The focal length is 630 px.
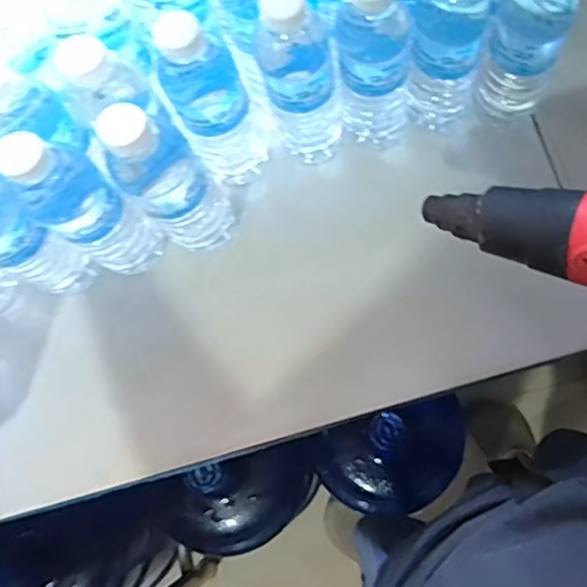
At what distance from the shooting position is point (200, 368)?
1.935 ft

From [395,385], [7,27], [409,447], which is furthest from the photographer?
[409,447]

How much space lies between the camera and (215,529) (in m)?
1.00

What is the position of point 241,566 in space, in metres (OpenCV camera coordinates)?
(-0.097, 0.543, 1.335)

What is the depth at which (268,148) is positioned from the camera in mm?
616

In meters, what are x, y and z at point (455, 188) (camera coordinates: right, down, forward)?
(0.153, -0.099, 0.578)

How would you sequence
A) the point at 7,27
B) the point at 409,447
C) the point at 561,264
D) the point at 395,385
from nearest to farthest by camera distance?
the point at 561,264, the point at 7,27, the point at 395,385, the point at 409,447

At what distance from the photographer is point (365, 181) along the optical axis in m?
0.59

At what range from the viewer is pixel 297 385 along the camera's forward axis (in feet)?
1.90

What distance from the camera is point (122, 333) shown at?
1.994 feet

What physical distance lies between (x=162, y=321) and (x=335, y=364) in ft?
0.53

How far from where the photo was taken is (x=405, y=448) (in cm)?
101.0

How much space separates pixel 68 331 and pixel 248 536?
54.6cm

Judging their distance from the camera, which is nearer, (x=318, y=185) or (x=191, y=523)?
(x=318, y=185)

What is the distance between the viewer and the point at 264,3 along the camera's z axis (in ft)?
1.40

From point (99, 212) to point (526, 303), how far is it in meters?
0.37

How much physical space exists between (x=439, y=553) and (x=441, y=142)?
1.199ft

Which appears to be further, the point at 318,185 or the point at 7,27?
the point at 318,185

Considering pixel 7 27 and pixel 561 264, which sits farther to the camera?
pixel 7 27

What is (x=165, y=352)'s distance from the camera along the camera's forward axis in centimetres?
59.8

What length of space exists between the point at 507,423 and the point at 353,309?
0.87m

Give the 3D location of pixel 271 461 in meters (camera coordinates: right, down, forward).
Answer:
(-0.029, 0.248, 0.971)

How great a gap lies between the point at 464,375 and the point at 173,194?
0.30m
